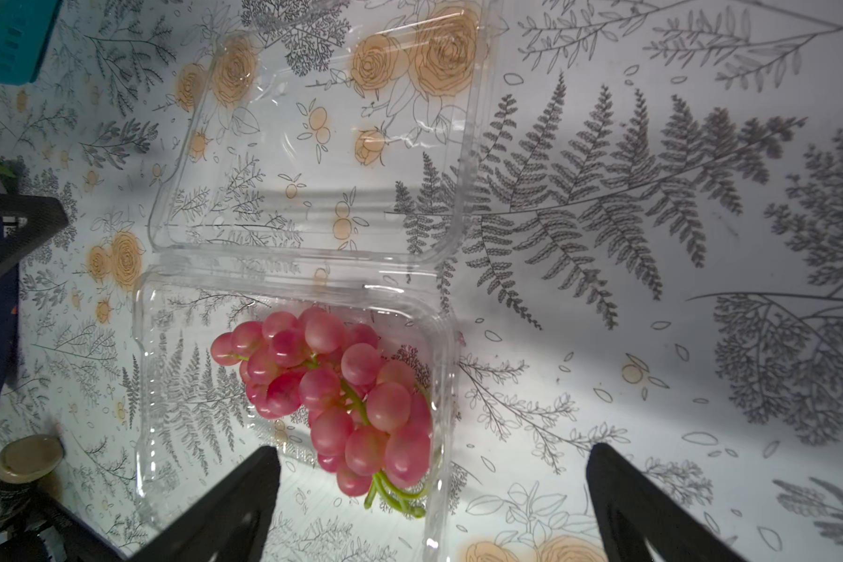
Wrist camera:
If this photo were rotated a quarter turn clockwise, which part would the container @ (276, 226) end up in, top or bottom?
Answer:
Top
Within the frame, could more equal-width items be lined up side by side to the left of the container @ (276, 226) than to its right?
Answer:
No
